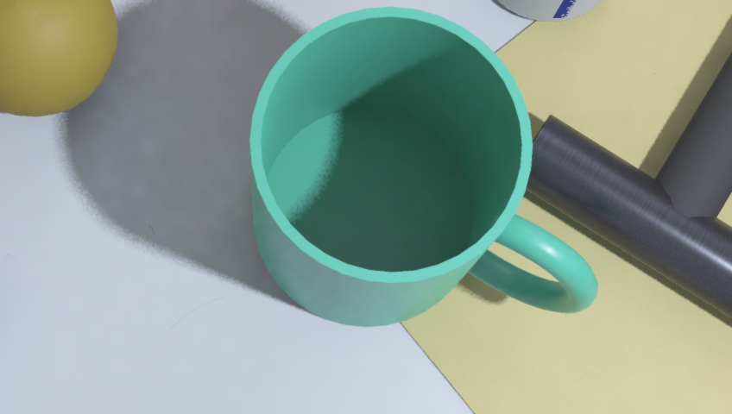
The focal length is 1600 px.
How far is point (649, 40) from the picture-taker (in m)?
0.575

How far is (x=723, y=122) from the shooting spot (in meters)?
0.545

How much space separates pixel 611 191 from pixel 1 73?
0.670 feet

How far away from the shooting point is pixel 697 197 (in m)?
0.539

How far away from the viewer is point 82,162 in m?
0.555

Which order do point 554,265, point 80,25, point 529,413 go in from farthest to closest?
point 529,413 > point 80,25 > point 554,265

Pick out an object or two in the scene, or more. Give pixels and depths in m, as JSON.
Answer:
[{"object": "mug", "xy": [398, 172], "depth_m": 0.556}]

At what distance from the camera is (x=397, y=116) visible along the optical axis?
22.02 inches

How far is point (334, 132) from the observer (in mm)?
557

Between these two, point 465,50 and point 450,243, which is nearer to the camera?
point 465,50

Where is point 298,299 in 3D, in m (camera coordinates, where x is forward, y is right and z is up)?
(0.540, -0.023, -0.031)

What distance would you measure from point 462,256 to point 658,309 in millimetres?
138

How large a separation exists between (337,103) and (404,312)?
0.077m

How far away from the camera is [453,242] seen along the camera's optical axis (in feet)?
1.812

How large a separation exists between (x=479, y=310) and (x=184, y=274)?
4.04 inches

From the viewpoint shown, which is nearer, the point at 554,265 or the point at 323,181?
the point at 554,265

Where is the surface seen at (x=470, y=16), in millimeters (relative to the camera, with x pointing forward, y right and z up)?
(573, 38, 68)

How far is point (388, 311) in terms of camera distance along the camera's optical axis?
1.668 feet
